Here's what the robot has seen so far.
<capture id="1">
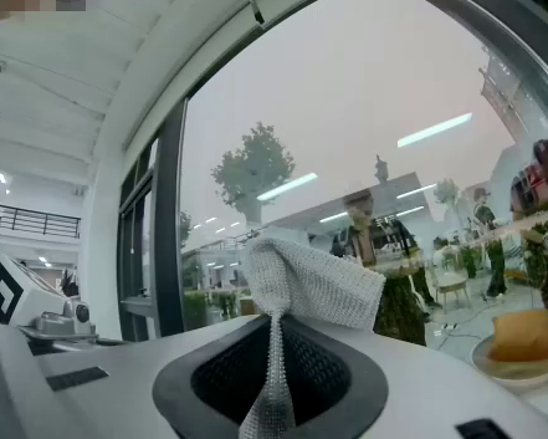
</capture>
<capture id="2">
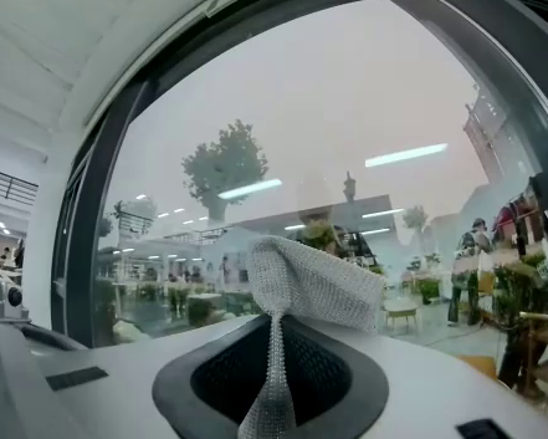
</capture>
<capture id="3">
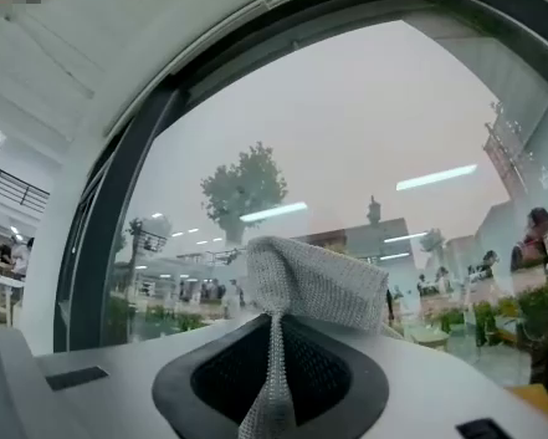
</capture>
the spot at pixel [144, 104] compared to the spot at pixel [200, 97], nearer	The spot at pixel [144, 104].
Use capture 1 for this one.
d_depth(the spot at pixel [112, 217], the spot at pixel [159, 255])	57.5 centimetres.
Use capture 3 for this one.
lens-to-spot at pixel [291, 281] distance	9.1 centimetres.
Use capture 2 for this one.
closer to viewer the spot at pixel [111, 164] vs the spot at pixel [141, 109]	The spot at pixel [111, 164].
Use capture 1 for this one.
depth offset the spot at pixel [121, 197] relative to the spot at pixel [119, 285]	22.5 centimetres.
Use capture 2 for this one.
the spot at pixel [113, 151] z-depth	85.0 centimetres.
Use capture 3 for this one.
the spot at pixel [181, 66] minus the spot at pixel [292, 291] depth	86.8 centimetres.
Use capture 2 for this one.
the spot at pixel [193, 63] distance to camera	97.7 centimetres.
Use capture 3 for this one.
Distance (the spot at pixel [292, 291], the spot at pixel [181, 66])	148.5 centimetres.
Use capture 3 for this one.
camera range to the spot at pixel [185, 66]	96.2 centimetres.
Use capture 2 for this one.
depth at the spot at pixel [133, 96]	94.8 centimetres.
